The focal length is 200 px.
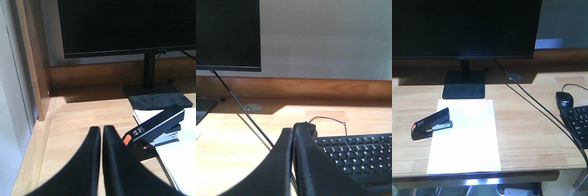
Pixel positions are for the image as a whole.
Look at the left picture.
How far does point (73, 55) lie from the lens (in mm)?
532

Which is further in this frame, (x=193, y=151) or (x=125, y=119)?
(x=125, y=119)

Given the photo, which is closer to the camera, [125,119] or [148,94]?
[125,119]

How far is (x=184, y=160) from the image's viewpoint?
381 mm

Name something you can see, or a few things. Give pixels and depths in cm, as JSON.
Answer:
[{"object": "wooden side panel", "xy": [37, 61], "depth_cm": 50.6}, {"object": "stapler", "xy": [155, 128], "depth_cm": 38.8}]

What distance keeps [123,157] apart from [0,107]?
1.633 ft

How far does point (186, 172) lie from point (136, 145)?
9.4 cm

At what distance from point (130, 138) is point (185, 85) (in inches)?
15.61

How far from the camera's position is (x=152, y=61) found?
0.64 meters

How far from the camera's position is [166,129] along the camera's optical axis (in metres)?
0.40

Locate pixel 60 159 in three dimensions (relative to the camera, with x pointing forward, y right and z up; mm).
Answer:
(408, -74, -122)

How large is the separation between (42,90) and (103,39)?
0.21 meters

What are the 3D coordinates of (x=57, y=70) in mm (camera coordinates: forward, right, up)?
(705, -141, 96)

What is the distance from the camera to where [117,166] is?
77 mm

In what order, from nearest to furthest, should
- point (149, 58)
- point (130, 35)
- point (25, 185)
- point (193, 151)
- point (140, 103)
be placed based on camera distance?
point (25, 185), point (193, 151), point (130, 35), point (140, 103), point (149, 58)

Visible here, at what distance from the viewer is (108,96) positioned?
2.123 feet

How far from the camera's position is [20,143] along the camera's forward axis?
22.99 inches

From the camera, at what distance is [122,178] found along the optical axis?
68 millimetres
